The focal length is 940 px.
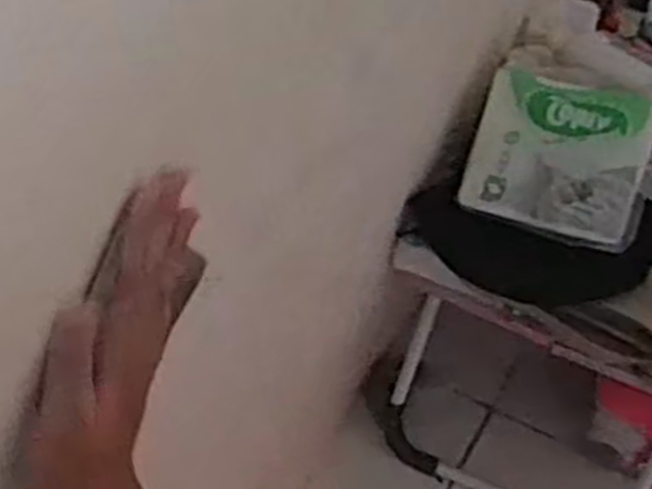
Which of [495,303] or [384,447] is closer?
[495,303]

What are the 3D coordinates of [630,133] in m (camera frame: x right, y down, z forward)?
(0.294, -0.105, 0.961)

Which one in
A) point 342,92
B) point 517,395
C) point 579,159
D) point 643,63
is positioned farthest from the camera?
point 517,395

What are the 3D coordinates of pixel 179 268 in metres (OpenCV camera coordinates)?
(-0.078, 0.013, 0.500)

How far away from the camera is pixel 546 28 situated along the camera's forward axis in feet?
3.789

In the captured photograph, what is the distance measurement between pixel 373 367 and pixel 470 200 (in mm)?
248

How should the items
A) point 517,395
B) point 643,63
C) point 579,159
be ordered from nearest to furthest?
point 579,159 → point 643,63 → point 517,395

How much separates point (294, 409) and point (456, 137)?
34.1 centimetres

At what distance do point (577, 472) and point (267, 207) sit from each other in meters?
0.737

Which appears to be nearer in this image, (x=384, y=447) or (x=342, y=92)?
(x=342, y=92)

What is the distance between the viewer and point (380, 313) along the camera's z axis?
1.093 metres

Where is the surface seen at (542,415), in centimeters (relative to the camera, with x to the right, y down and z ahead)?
(28.0, 22.3, 123.3)

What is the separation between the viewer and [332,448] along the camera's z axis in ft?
3.536

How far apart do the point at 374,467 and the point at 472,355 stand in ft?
0.747

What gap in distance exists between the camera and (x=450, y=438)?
4.213ft

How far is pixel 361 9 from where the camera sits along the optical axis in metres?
0.681

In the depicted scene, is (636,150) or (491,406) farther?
(491,406)

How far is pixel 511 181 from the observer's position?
0.985 meters

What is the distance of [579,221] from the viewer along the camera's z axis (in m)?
0.981

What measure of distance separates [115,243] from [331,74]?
0.276m

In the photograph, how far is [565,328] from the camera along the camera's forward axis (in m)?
0.974

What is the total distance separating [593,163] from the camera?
3.170ft

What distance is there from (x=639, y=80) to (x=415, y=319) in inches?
14.27
